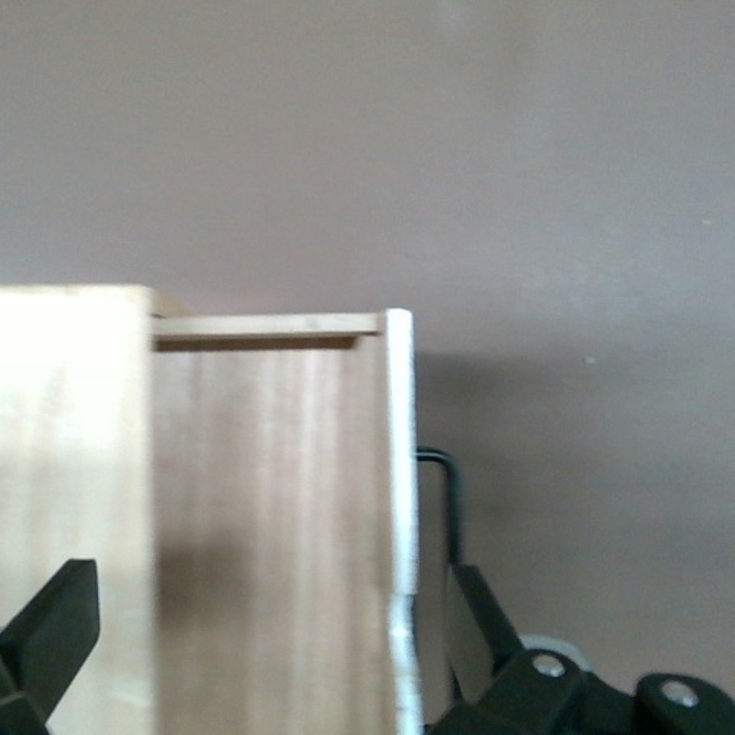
Is the robot's tool lined up with the drawer seen at (276, 519), allowing 17 millimetres of error? Return a boolean. -> false
Project the fingertip-to-drawer seen at (276, 519) vector onto the approach axis: how long is it, in millimetres? -> 182
